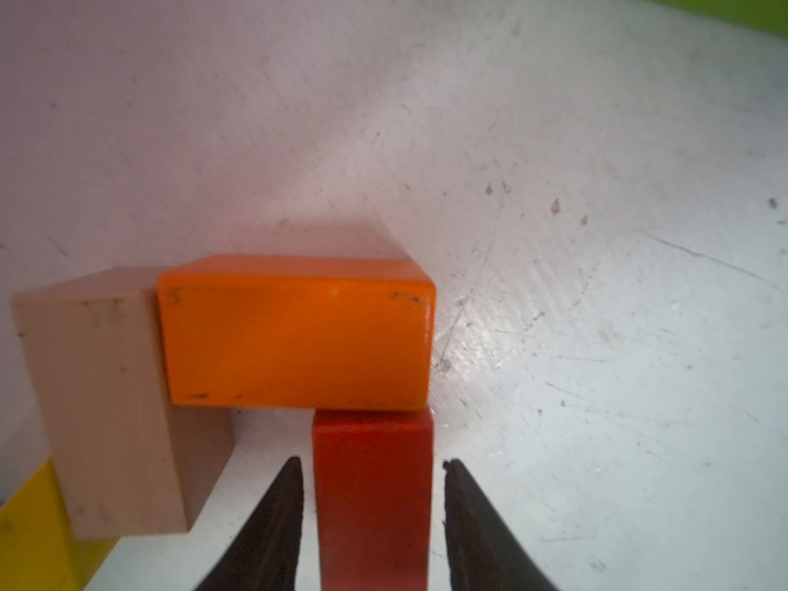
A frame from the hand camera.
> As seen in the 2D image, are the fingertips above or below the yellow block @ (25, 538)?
above
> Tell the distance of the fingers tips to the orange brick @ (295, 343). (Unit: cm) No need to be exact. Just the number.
5
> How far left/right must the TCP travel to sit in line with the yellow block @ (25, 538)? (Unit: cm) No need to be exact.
left 9
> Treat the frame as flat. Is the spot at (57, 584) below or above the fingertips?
below
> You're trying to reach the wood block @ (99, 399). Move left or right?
left
